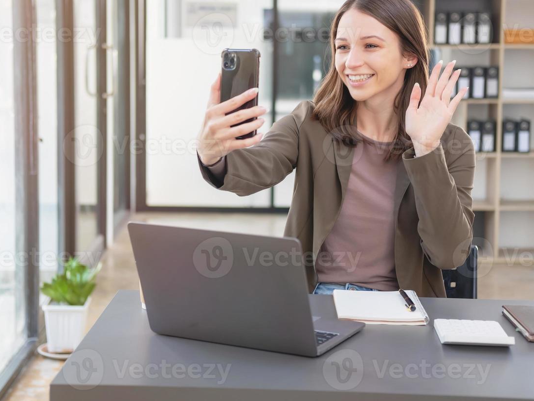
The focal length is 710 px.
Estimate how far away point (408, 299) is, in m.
1.293
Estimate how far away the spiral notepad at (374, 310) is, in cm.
128.2
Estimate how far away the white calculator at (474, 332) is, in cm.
114.5
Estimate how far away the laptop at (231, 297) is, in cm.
106.7
